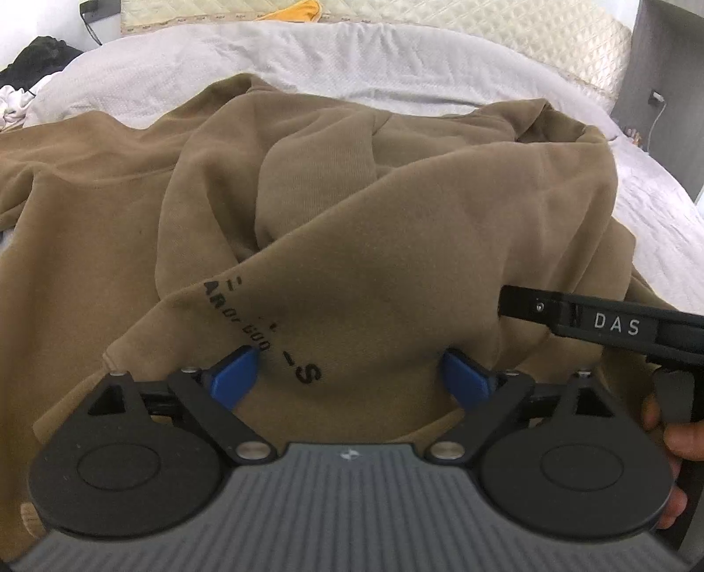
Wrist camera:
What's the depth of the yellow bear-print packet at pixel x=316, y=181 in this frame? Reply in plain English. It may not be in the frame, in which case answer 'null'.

null

i need the depth for the pale grey bedspread at pixel x=307, y=56
Reply in plain English. It may not be in the frame, in which case answer 'null'.

Somewhere near 511 millimeters.

Where in the image can you see the cream quilted cover? It may not be in the frame, in which case answer 'null'.

x=506, y=27

